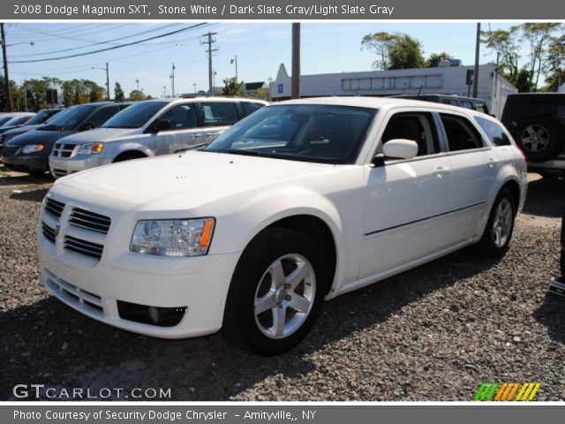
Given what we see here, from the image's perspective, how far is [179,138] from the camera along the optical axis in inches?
367

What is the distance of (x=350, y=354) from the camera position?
3359 mm

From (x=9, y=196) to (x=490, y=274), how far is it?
813 centimetres

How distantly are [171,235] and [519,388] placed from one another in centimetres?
218

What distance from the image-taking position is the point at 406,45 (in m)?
73.4

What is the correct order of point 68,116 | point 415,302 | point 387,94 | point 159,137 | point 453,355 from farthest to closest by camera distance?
point 387,94 → point 68,116 → point 159,137 → point 415,302 → point 453,355

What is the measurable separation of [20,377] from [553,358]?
10.8ft

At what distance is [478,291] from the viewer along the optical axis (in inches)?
179

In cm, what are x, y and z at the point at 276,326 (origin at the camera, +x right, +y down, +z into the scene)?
(-4, 70, 322)

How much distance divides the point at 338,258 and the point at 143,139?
6.28 meters

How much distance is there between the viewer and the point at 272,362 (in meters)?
3.24

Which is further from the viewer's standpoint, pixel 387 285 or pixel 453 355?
pixel 387 285

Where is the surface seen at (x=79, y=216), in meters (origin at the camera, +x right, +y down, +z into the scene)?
(-1.23, 0.03, 3.17)

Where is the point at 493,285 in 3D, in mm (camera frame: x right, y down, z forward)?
(1903, 663, 4703)

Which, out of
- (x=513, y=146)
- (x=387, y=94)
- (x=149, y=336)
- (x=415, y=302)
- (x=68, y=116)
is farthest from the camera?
(x=387, y=94)

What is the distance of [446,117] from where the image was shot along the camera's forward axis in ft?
16.0

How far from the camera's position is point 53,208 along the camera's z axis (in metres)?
3.48

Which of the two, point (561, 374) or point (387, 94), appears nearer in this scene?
point (561, 374)

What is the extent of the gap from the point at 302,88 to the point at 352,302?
46812mm

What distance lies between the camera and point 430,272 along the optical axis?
5.05m

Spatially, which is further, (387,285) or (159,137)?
(159,137)

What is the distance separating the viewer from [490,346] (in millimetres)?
3518

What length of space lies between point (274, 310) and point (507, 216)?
3.49 meters
